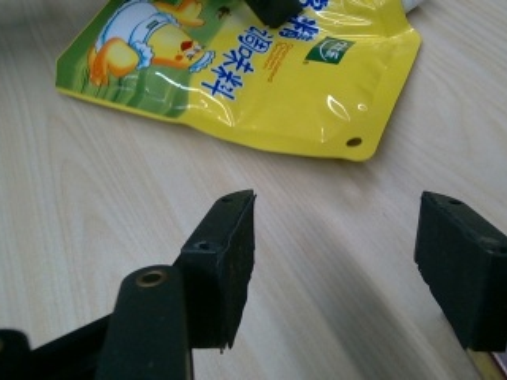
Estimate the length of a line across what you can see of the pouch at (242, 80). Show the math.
Actual size ≈ 20.9 cm
Edge pixels: (56, 80), (406, 80)
Size in the image = 406 - 56 = 350 px
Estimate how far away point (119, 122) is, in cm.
19.8
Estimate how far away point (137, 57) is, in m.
0.196
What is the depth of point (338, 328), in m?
0.133
